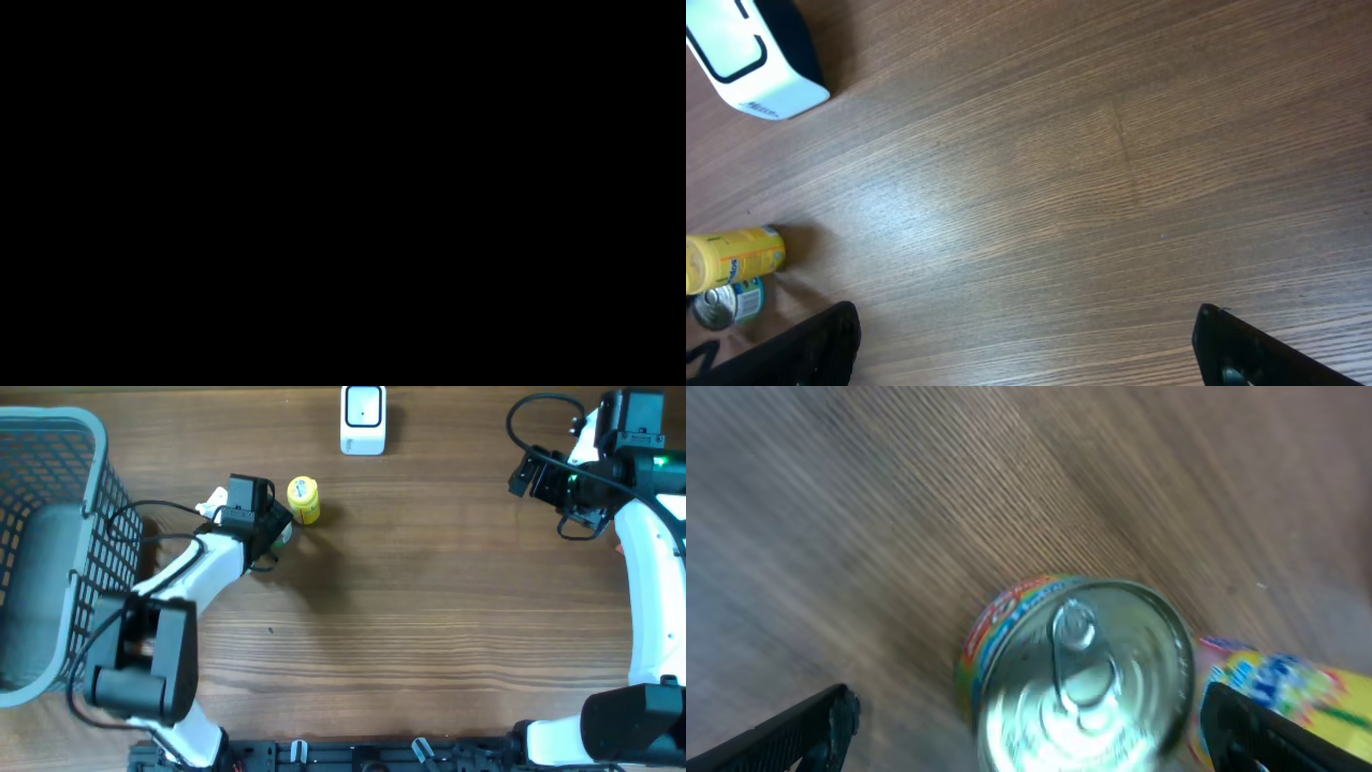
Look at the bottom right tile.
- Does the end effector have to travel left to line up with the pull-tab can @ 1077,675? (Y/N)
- N.
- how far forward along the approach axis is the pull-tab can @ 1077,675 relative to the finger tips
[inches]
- 0.4 in.
